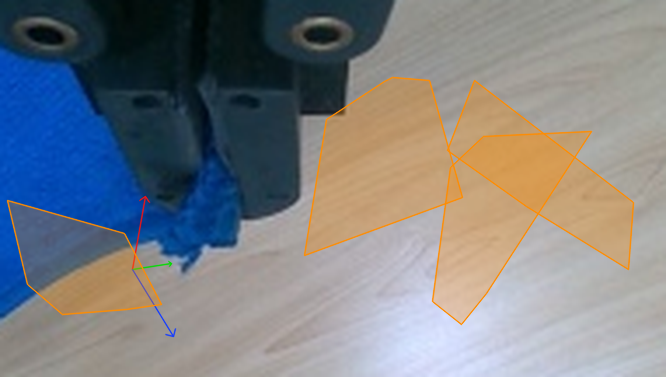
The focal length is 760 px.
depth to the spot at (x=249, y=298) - 13.6 inches
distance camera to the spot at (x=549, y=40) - 9.7 inches
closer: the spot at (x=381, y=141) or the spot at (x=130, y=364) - the spot at (x=381, y=141)
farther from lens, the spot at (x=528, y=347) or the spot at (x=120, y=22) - the spot at (x=528, y=347)
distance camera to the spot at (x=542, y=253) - 12.4 inches
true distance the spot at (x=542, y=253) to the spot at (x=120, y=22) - 10.5 inches
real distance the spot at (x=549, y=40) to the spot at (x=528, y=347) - 6.6 inches
